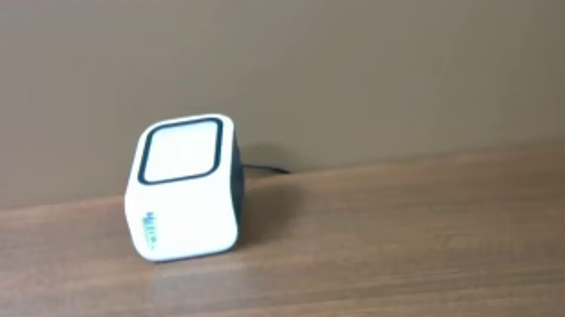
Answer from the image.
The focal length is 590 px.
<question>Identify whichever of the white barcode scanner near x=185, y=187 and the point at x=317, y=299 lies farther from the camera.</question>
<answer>the white barcode scanner near x=185, y=187</answer>
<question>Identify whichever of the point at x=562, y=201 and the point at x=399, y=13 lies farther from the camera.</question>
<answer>the point at x=399, y=13</answer>
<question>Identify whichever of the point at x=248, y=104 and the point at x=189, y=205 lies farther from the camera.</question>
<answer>the point at x=248, y=104</answer>
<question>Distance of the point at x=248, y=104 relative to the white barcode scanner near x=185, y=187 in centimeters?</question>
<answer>14.9 cm</answer>
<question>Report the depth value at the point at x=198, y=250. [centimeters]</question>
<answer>52.1 cm</answer>
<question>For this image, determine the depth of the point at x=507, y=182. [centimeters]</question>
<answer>52.7 cm</answer>
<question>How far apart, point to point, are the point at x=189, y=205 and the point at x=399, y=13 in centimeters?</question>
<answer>26.6 cm</answer>
